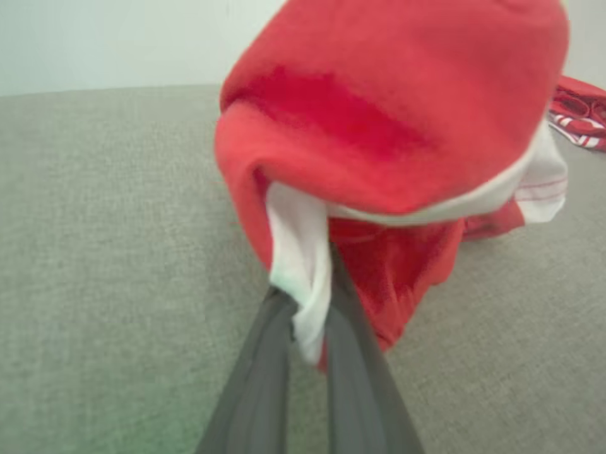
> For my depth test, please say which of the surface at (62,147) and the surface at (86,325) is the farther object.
the surface at (62,147)
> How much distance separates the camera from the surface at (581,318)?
5.3 in
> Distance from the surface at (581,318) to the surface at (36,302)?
9.0 in
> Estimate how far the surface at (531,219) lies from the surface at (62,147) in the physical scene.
9.6 in
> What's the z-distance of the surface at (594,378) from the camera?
4.5 in
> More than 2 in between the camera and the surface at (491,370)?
yes
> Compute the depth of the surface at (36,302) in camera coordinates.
4.1 in
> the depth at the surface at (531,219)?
5.2 in
